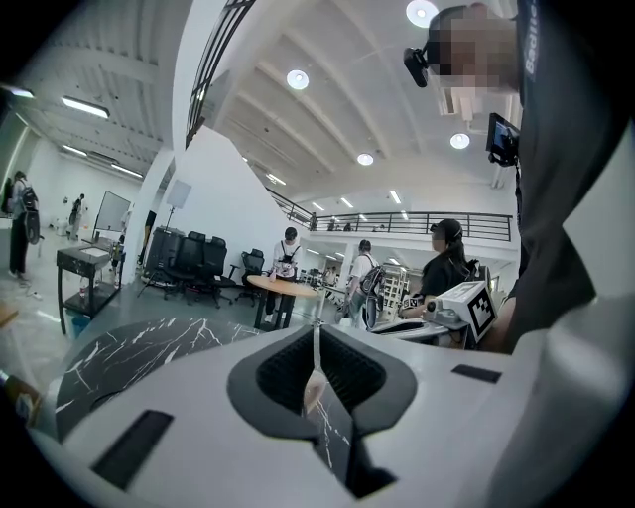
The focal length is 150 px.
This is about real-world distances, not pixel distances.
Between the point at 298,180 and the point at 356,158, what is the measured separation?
12.067 ft

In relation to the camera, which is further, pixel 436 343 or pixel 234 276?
pixel 234 276

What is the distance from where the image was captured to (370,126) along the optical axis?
3.988 m

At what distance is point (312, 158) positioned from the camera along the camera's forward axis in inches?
246.57

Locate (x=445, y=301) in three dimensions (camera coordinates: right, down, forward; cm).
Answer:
(20.8, 7.7, 19.5)

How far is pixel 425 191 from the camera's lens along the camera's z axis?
15.558 ft

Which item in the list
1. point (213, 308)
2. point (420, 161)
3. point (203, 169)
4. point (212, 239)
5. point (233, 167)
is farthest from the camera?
point (420, 161)

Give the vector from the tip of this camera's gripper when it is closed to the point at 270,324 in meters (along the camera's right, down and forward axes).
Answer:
(-0.795, 1.126, 2.185)

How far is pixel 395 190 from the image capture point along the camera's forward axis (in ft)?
17.437

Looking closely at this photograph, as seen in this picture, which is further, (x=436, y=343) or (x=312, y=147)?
(x=312, y=147)

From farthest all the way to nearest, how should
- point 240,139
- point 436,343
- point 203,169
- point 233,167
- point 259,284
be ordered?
1. point 240,139
2. point 233,167
3. point 203,169
4. point 259,284
5. point 436,343

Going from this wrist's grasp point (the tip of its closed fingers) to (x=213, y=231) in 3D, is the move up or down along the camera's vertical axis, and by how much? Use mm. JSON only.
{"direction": "up", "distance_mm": 579}

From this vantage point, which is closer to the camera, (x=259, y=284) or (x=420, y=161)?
(x=259, y=284)

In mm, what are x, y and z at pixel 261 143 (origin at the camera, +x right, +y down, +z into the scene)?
(-2572, -5061, 5709)

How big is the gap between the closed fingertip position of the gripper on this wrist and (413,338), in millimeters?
140

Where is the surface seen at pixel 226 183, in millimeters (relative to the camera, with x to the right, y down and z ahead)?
(-2258, -1763, 3189)

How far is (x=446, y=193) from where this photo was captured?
410.1cm

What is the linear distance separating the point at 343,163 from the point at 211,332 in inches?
293.44

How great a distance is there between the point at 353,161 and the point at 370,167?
79.4cm

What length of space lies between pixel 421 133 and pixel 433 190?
2061 mm

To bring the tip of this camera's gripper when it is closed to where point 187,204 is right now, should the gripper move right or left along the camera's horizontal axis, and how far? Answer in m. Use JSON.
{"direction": "left", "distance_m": 2.895}

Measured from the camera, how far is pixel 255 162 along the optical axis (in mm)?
7047

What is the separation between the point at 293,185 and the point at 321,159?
9.512 feet

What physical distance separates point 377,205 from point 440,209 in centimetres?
339.1

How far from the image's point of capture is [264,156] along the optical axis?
6637 mm

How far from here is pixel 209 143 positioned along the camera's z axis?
106.79 inches

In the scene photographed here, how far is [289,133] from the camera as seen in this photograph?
494.0 cm
